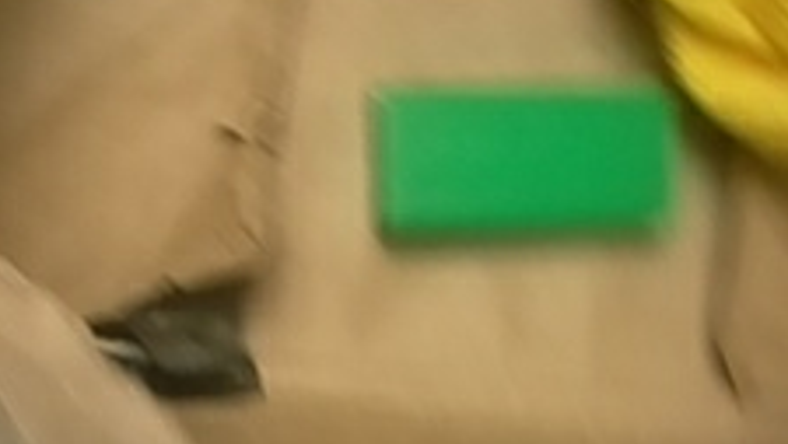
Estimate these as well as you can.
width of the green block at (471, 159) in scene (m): 0.030
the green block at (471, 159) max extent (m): 0.061
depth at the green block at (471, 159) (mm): 235
